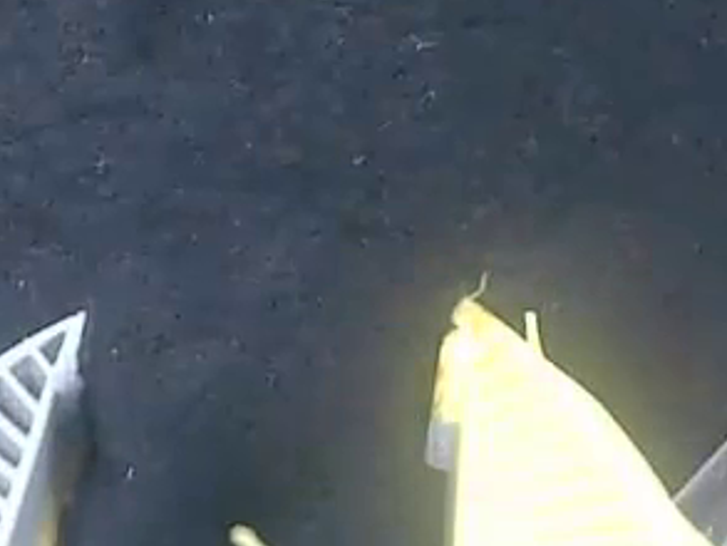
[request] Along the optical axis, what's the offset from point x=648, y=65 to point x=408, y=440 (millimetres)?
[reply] -39mm.
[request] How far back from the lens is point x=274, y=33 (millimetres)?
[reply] 195mm.
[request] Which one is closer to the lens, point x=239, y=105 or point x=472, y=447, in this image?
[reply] Point x=472, y=447.
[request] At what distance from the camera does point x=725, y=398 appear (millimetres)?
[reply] 200mm.
